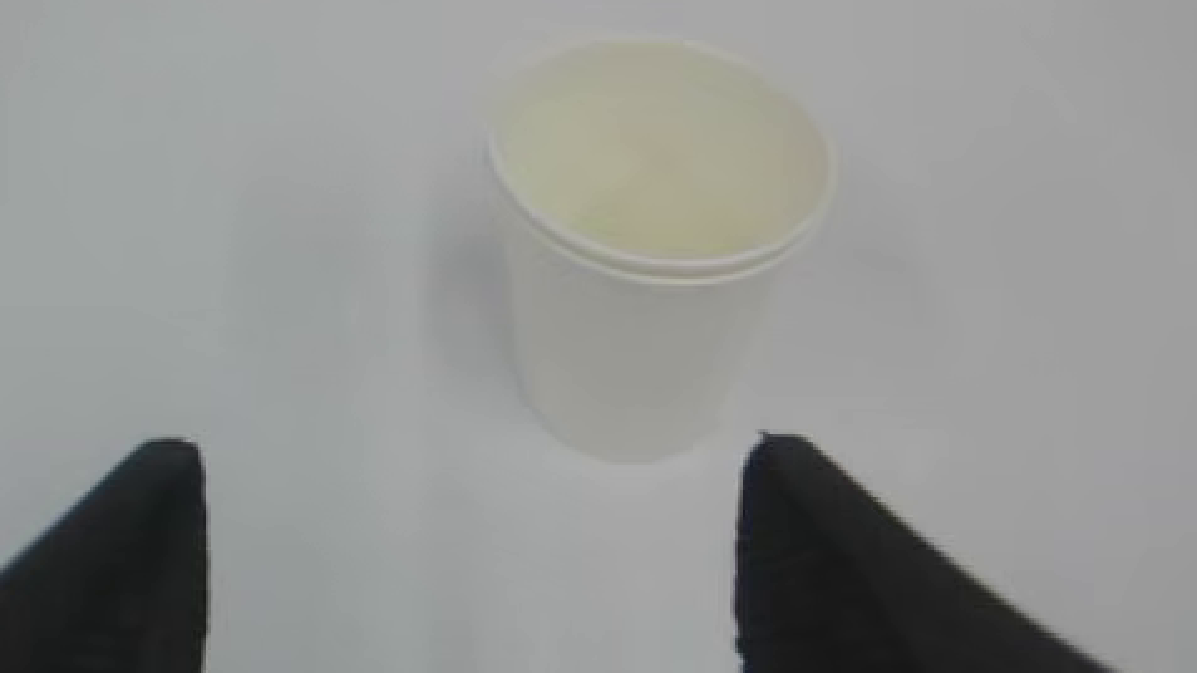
At its longest, the paper cup measures roughly 95 mm.
Width-wise, the paper cup comes in at 63 mm.
